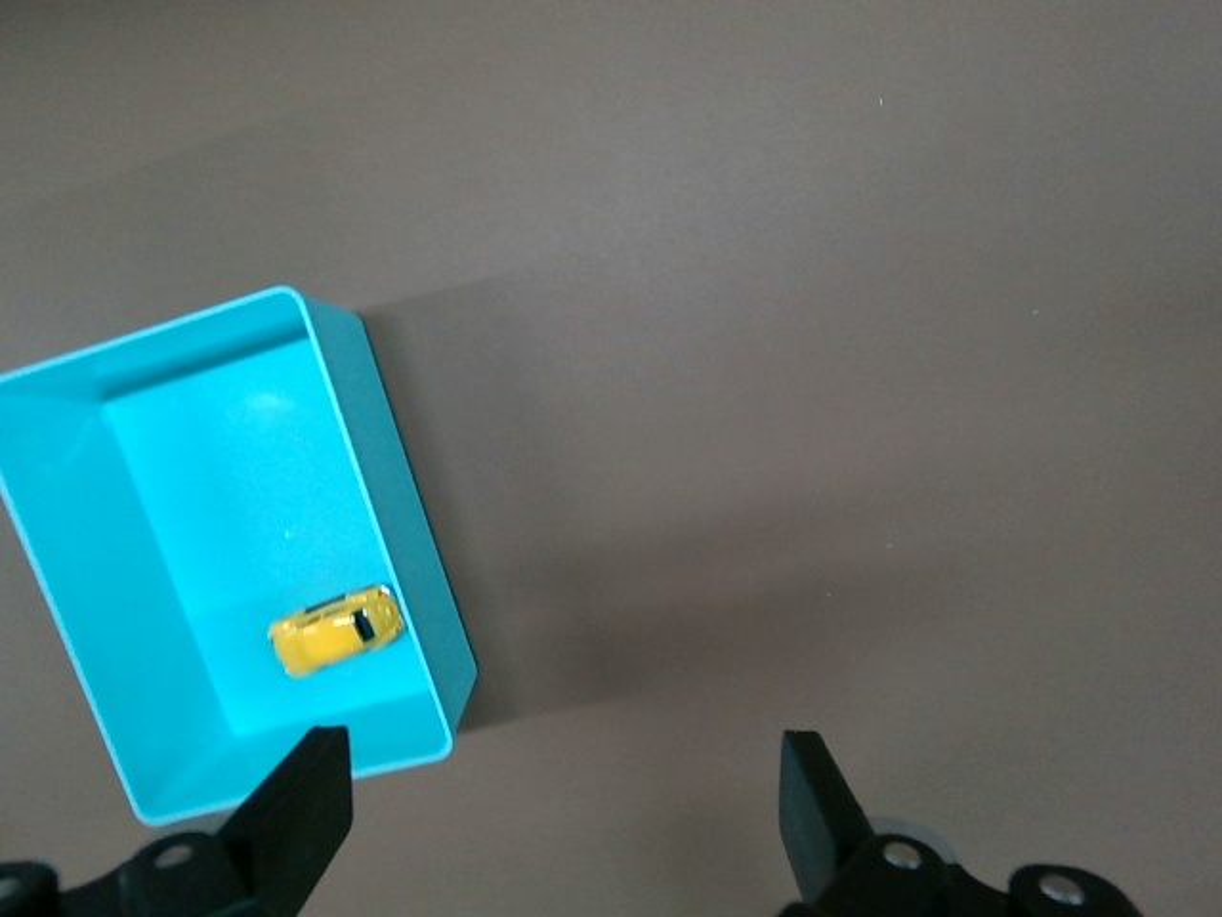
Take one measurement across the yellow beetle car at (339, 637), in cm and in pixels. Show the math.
True span ≈ 4.5 cm
Opposite edges: (326, 602), (348, 658)
Span in the image = √((348 - 326)² + (658 - 602)²) = 60 px
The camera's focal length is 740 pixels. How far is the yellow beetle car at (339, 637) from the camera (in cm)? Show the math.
Distance = focal length · true span / span in the image = 740 · 4.5 / 60 = 55.5 cm
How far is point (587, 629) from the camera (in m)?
0.57
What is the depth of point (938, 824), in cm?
57.7
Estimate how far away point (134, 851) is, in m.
0.64
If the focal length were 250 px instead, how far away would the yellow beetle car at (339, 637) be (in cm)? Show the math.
Distance = focal length · true span / span in the image = 250 · 4.5 / 60 = 18.8 cm
